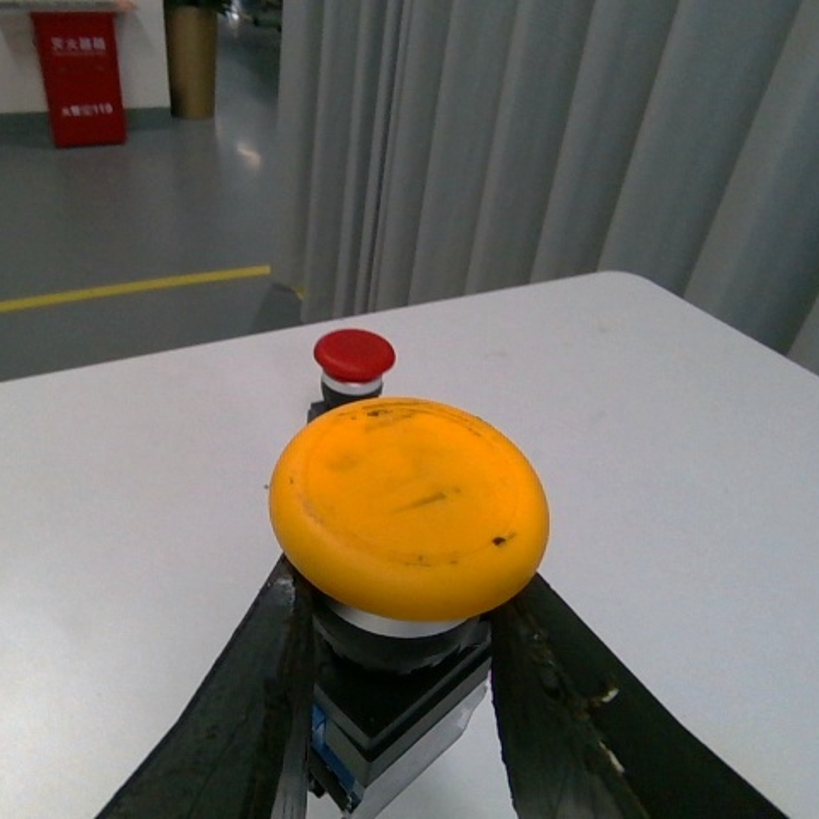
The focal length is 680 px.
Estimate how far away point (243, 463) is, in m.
0.369
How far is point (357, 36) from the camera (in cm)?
139.5
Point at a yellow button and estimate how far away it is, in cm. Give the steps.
Location: (408, 505)
Endpoints: (272, 475), (546, 544)
Apparent span = √((546 - 272)² + (544 - 475)²) = 283 px
True span ≈ 3.6 cm
Distance from the camera = focal length · true span / apparent span = 680 · 3.6 / 283 = 8.7 cm
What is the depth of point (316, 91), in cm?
157.9
